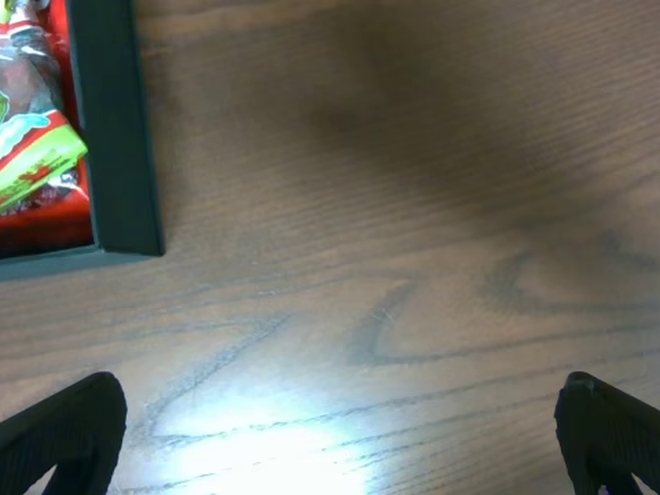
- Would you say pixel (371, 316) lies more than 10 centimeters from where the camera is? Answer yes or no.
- yes
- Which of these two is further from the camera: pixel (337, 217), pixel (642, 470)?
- pixel (337, 217)
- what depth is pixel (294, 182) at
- 27.9 centimeters
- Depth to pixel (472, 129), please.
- 28.5 centimeters
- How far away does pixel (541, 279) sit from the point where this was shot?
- 28.0 centimeters
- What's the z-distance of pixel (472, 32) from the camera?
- 28.9 centimeters
